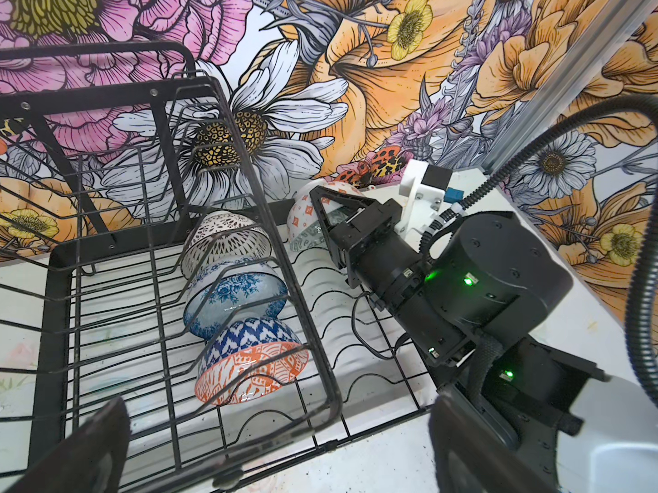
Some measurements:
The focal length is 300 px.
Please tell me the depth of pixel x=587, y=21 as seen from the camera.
52.1 centimetres
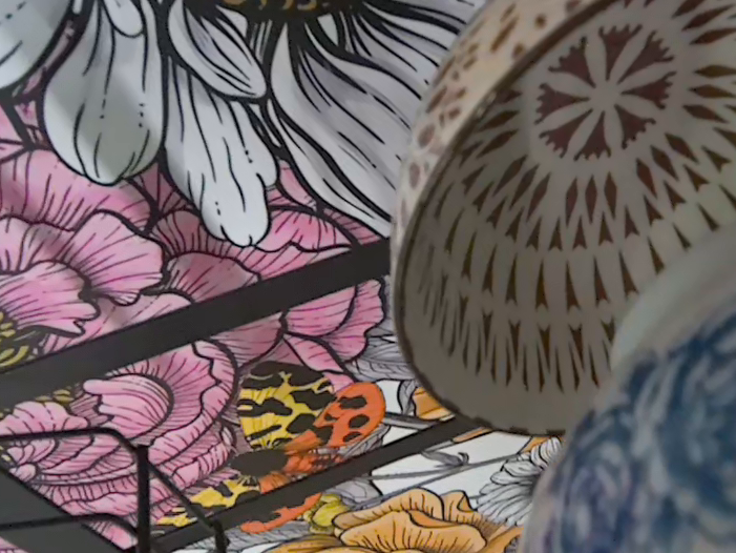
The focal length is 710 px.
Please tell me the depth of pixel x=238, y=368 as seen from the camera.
34.2 centimetres
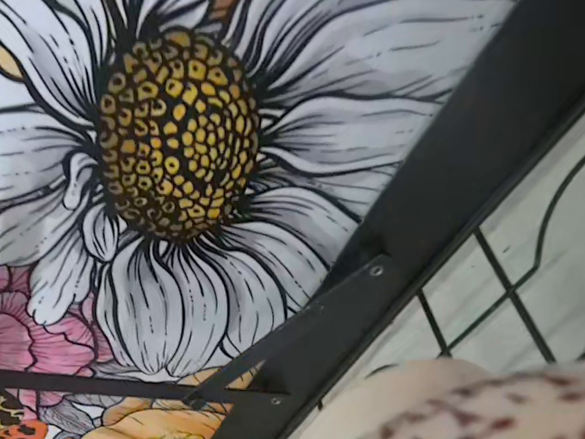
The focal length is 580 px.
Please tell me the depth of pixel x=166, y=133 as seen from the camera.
27.0 centimetres
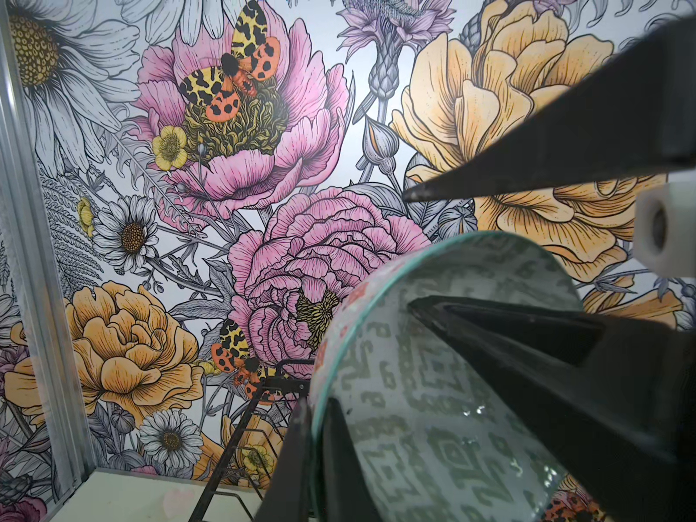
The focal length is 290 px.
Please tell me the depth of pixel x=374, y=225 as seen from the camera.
42.7 centimetres
